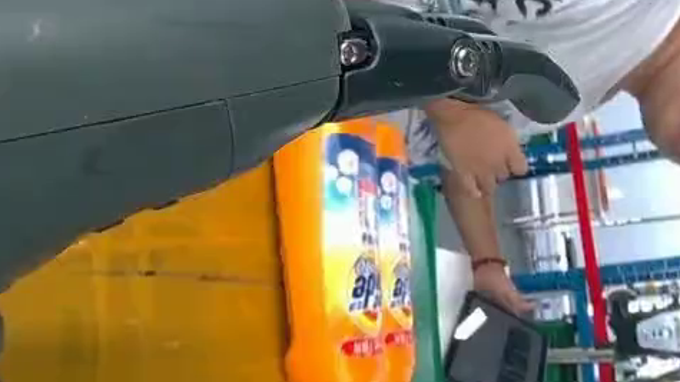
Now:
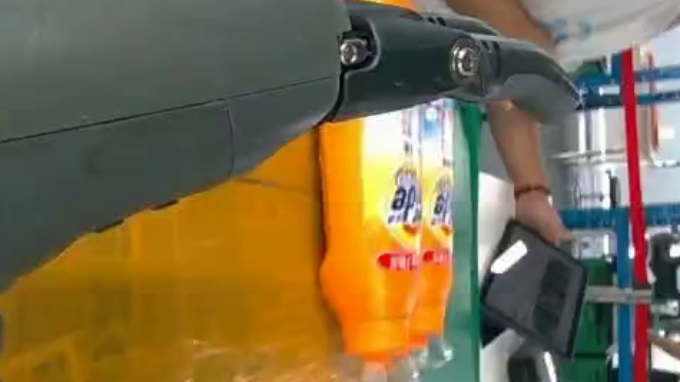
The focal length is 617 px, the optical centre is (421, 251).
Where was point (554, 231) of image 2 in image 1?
[512, 300]
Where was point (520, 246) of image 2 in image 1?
[480, 314]
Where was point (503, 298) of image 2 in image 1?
[466, 369]
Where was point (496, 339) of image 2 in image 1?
out of view
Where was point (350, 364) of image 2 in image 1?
out of view
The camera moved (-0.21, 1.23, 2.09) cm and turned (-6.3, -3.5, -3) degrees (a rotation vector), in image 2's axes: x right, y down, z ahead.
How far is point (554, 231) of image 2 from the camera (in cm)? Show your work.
In image 1: (512, 300)
Lens distortion: small
Without the rotation = (512, 300) rotated by (6.3, 3.5, 3) degrees = (550, 238)
Disparity in y = 238 - 231 = 7 px, too small to triangulate
Estimated depth ≈ 95.5 cm
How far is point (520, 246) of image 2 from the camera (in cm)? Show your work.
In image 1: (480, 314)
Lens distortion: small
Without the rotation = (480, 314) rotated by (6.3, 3.5, 3) degrees = (516, 250)
Disparity in x = 516 - 520 = -4 px, too small to triangulate
Estimated depth ≈ 91.2 cm
